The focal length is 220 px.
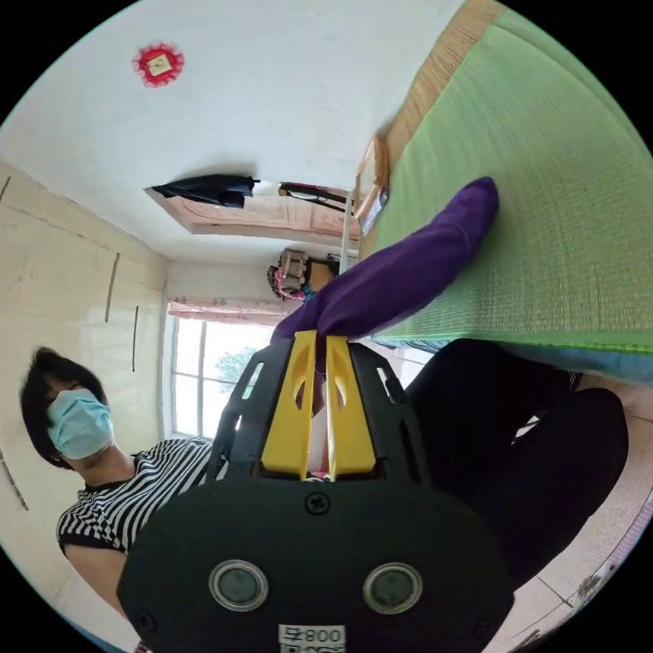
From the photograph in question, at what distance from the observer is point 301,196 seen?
1.823m

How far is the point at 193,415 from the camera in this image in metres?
4.451

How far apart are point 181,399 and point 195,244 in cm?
368.5

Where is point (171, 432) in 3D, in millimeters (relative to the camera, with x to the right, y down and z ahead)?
(-4067, 2726, 4326)

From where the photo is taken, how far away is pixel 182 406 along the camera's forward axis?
4.413 m

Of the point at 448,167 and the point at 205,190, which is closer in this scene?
the point at 448,167

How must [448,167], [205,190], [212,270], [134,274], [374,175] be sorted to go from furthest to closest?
[212,270] > [134,274] > [205,190] > [374,175] > [448,167]

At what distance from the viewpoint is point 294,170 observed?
4.879 ft

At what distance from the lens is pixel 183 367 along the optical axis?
14.425 ft

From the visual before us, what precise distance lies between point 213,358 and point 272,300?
1945mm

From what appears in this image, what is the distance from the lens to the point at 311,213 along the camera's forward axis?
2.383 m

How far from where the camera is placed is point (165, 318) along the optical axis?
3.987 m

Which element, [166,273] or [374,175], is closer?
[374,175]

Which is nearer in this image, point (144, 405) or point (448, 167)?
point (448, 167)

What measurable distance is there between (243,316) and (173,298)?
1.667 metres

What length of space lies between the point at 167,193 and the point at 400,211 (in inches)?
86.49

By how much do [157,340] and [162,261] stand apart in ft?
5.774

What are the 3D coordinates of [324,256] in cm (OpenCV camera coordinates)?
(-2.9, -118.0, 352.1)

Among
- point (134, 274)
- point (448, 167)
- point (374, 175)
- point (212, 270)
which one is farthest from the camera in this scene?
point (212, 270)

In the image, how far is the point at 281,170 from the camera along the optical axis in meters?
1.496

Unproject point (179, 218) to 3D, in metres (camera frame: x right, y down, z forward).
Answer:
(-1.937, -1.475, 2.268)

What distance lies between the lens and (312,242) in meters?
3.011

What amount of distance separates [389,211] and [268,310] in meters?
3.519
